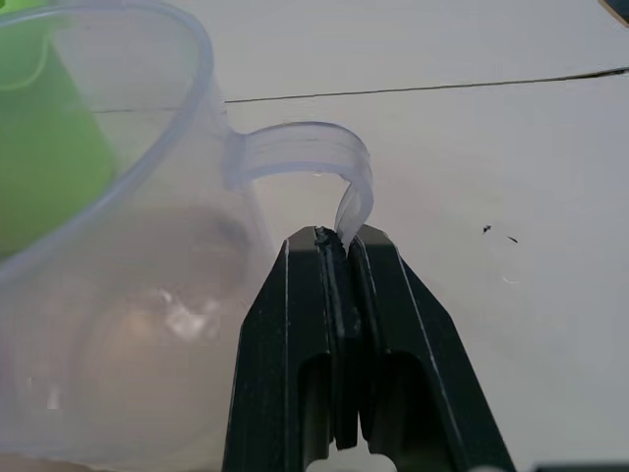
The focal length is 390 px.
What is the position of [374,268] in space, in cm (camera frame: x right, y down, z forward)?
(1.1, 0.6, 6.9)

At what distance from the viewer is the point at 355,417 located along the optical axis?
65 mm

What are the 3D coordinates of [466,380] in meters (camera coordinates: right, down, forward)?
(0.023, 0.022, 0.057)

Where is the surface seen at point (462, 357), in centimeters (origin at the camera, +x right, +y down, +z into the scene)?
(2.3, 1.9, 5.9)

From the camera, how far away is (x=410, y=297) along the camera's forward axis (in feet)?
0.213

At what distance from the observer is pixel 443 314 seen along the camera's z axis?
2.49 inches

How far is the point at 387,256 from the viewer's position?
0.234 feet

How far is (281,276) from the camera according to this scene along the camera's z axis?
6.9 centimetres

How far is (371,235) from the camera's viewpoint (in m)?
0.076

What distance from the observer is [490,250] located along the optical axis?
158 millimetres

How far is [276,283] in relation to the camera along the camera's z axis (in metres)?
0.068

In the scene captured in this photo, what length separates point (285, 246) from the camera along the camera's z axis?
76mm
